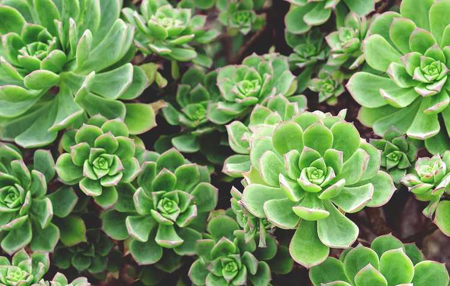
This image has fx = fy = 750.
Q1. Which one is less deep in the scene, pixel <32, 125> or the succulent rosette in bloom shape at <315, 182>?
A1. The succulent rosette in bloom shape at <315, 182>

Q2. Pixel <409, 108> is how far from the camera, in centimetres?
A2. ~65.1 centimetres

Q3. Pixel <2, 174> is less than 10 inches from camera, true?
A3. No

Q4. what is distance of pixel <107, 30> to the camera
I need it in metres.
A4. ~0.711 metres

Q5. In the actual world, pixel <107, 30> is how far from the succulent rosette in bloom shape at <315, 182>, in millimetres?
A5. ~275 millimetres

